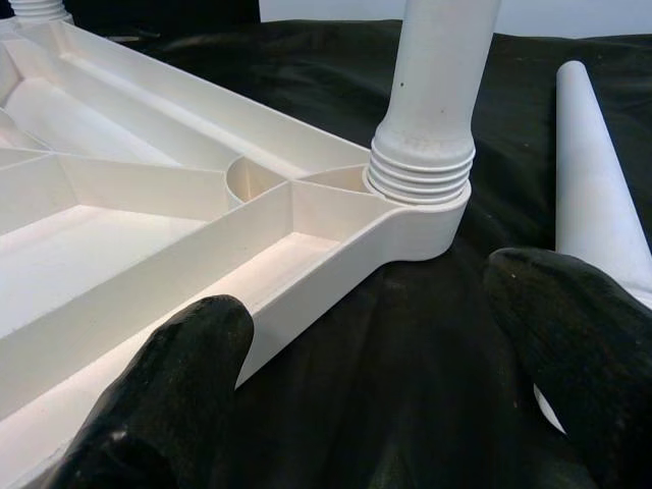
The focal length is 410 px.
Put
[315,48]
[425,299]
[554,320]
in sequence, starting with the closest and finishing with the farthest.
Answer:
[554,320] → [425,299] → [315,48]

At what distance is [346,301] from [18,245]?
0.156 metres

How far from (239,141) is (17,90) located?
0.232m

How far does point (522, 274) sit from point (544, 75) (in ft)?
1.412

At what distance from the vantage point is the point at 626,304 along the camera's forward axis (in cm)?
6.9

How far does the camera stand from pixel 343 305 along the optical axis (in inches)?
6.49

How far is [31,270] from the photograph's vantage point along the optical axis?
18.0 centimetres

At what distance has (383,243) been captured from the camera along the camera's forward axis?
0.571 feet

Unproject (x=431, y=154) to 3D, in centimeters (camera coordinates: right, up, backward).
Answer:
(4.3, 3.5, -16.8)

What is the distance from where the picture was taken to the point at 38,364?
0.420 ft

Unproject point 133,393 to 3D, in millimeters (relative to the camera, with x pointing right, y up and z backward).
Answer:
(-29, -24, -63)

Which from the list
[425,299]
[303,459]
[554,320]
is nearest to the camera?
[554,320]

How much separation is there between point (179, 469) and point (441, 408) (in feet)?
0.330

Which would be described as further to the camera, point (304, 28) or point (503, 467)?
point (304, 28)

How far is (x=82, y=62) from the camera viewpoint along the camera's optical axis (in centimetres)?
35.3

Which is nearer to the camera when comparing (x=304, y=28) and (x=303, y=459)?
(x=303, y=459)

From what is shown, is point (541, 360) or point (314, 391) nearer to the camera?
point (541, 360)

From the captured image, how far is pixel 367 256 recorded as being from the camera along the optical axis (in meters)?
0.165

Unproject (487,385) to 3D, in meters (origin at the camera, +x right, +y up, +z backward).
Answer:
(0.058, -0.052, -0.147)

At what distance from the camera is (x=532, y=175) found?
26.2 cm

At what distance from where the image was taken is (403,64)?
0.160 metres

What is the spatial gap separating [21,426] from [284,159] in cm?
17.3

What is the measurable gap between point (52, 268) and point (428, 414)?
16.9 cm
